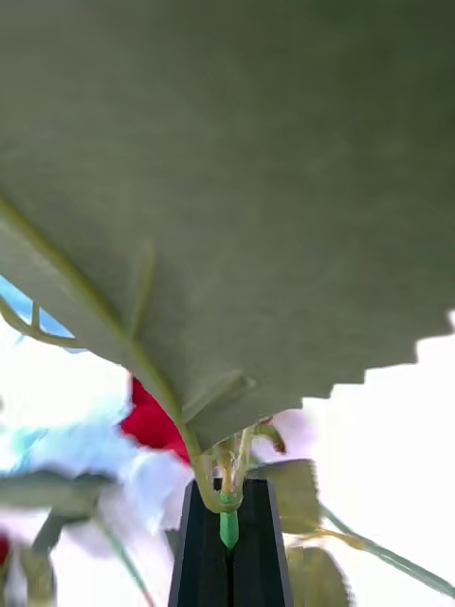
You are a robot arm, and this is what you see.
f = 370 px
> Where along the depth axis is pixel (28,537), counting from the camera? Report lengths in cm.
Somewhere near 36.5 cm.
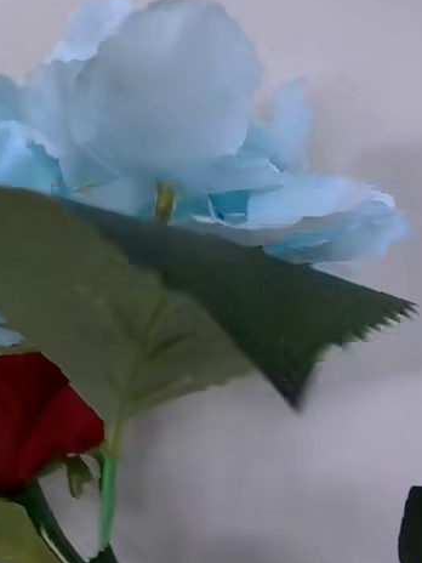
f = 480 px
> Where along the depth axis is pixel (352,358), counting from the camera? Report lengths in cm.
Somewhere near 16.0 cm.
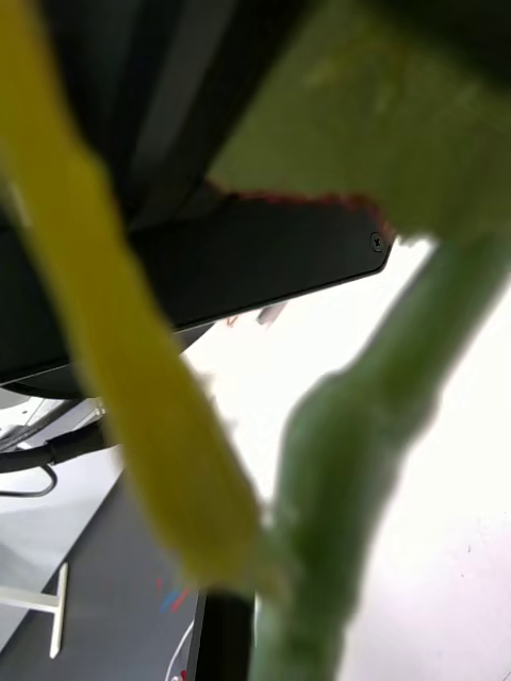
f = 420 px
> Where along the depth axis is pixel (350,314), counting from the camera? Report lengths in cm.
Somewhere near 46.2 cm.
